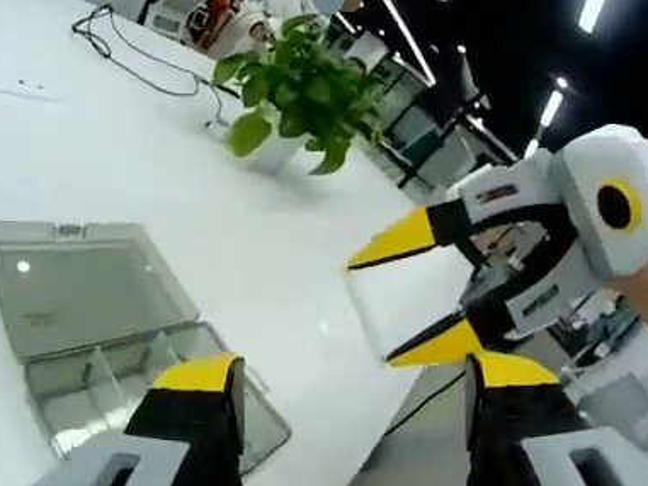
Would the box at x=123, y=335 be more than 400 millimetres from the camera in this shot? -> no
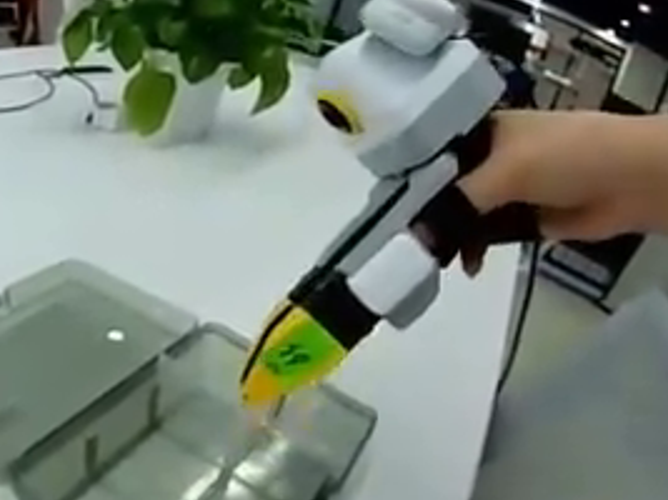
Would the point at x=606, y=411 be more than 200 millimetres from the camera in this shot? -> yes
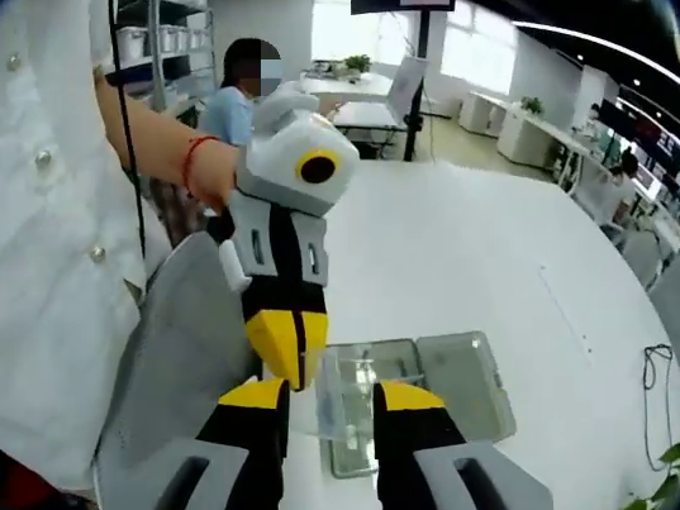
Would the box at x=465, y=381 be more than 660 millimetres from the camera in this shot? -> no
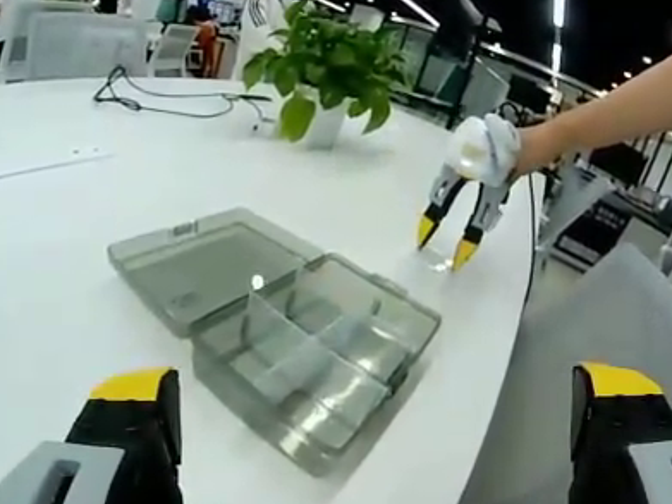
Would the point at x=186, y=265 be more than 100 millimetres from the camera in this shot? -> yes
